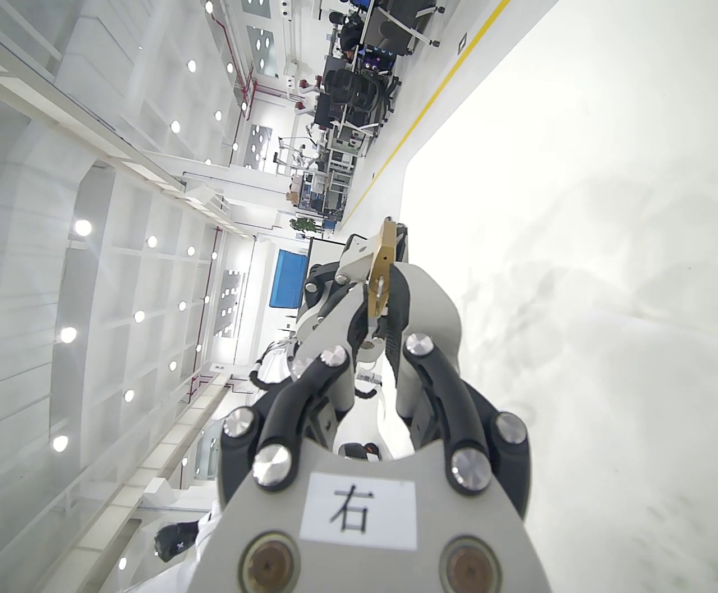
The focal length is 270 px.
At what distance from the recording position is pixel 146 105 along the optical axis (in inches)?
141.09

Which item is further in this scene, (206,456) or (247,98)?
(247,98)

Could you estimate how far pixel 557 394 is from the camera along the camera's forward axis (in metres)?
0.199

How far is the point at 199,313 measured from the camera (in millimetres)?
5966

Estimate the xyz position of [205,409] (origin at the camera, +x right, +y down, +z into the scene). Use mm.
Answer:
(-3432, 2694, 5446)

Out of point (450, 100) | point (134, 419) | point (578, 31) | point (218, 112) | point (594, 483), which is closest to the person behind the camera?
point (594, 483)

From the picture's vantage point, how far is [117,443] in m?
3.777

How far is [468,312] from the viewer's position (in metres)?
0.321

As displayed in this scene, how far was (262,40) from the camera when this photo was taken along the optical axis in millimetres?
5748

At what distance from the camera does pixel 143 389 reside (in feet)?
14.460

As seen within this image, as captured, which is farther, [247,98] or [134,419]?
[247,98]

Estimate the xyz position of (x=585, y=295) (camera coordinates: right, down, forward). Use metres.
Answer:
(0.158, 0.010, 0.189)

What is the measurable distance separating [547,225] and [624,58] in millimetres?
128

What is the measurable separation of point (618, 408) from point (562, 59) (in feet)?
0.943

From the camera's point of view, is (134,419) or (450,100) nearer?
(450,100)

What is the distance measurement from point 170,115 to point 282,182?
2074 mm

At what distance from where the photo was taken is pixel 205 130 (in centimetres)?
513.9

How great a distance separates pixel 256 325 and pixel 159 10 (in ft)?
19.022

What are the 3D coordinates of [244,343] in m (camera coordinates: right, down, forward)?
(-2.897, 1.450, 6.268)

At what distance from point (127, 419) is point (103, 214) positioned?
3324 mm

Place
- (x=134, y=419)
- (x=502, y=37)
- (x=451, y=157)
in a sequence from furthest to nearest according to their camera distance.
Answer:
(x=134, y=419) → (x=502, y=37) → (x=451, y=157)

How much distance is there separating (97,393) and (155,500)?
199.7 centimetres

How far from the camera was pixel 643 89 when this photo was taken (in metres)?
0.159
